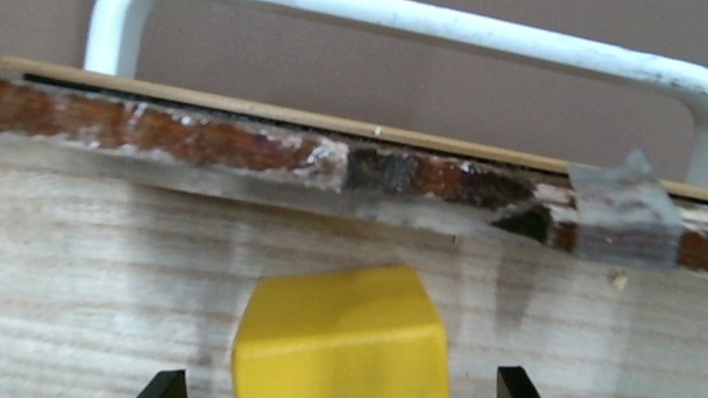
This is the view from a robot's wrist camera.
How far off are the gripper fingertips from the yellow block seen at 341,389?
4.9 centimetres

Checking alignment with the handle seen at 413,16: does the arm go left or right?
right

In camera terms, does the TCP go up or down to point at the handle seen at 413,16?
up

